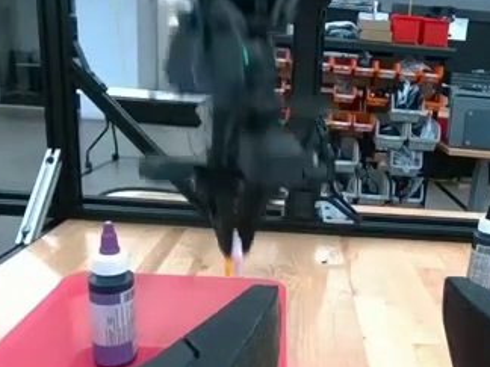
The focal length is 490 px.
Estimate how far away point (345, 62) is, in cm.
218.1
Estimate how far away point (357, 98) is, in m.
2.165
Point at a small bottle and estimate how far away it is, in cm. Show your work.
Location: (111, 278)
Endpoints: (108, 222), (115, 365)
Size in pixels = sqrt((115 - 108)^2 + (365 - 222)^2) = 143 px
Physical size: about 11.7 cm
Depth = focal length * physical size / size in pixels = 490 * 11.7 / 143 = 40.1 cm
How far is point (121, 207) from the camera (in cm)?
77.4
